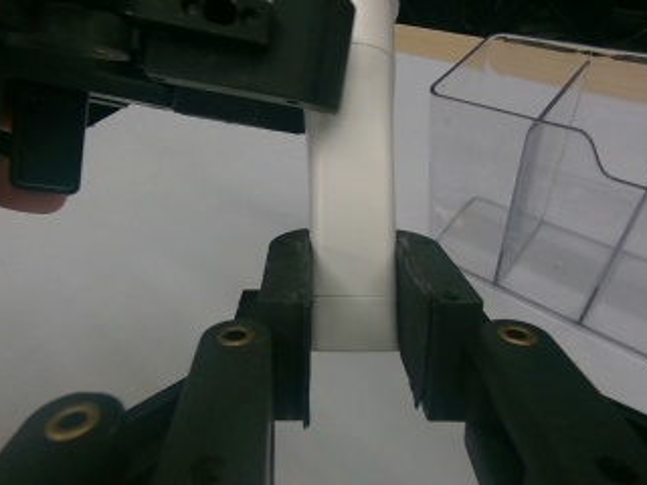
Determine whether the point at (211, 160) or the point at (356, 205) is closer to the camera. Reply in plain English.
=> The point at (356, 205), I think.
Is the point at (334, 69) at less than 4.2 cm from the camera? (yes/no)
=> No.
Need the farther of the point at (407, 77) and the point at (225, 405) from the camera. Reply in plain English.
=> It's the point at (407, 77).
I need the depth offset of the point at (207, 211) relative to the point at (472, 328), please. Reply in plain English.
=> Approximately 23.0 cm.
